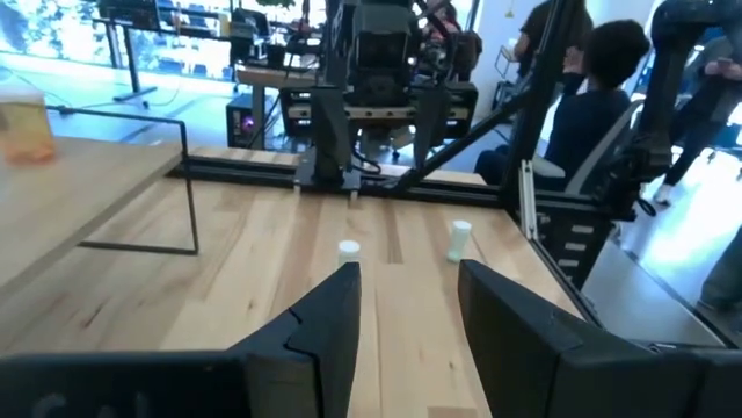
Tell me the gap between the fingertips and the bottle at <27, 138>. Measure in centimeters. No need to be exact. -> About 42 centimeters
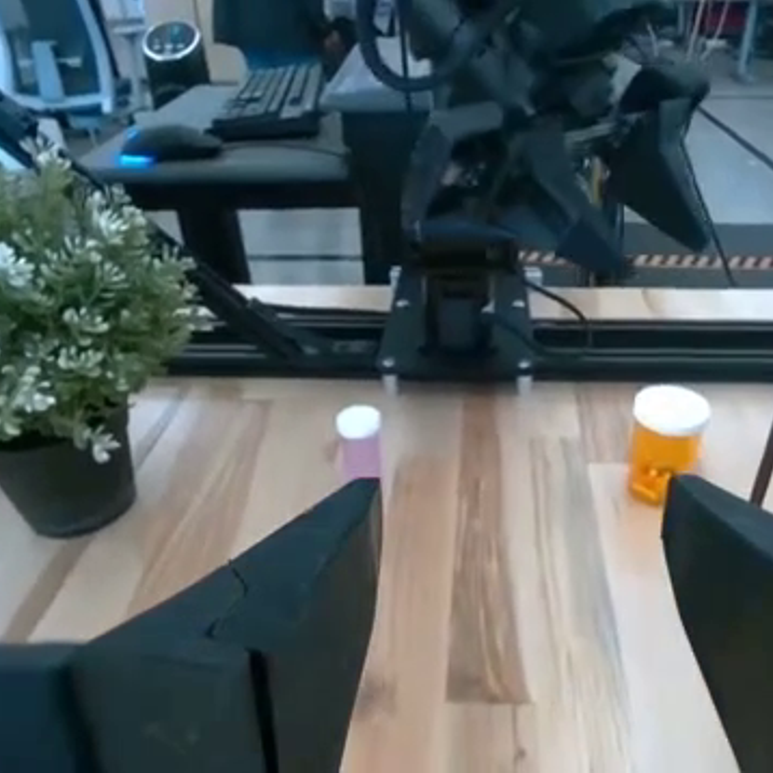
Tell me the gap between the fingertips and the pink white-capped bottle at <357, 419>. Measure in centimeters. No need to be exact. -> About 33 centimeters
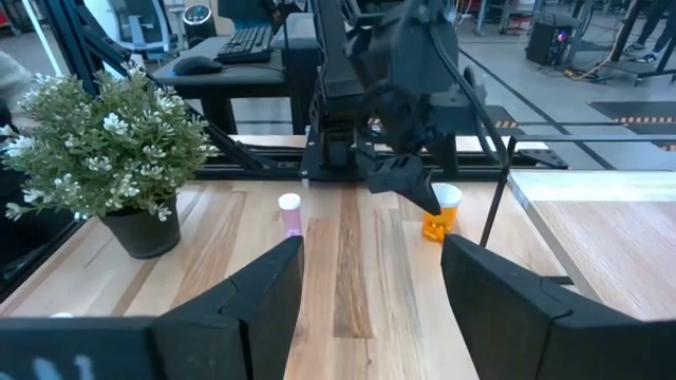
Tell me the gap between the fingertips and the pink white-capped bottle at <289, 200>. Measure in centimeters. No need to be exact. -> About 33 centimeters
